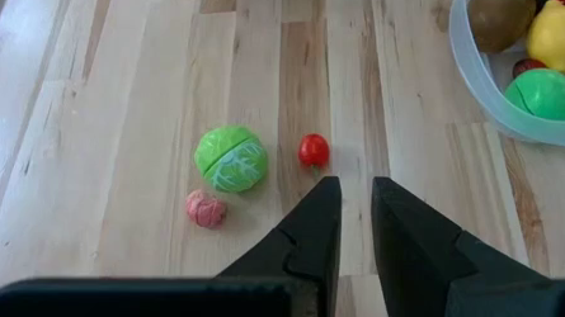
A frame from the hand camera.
**Question:** If I poke the right side of the yellow lemon, as seen in the image, does it move closer to the green leafy ball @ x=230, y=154?
**Answer:** Yes.

**Question:** Reading the image from right to left, which do you come to first, the yellow lemon or the green leafy ball?
**Answer:** The yellow lemon.

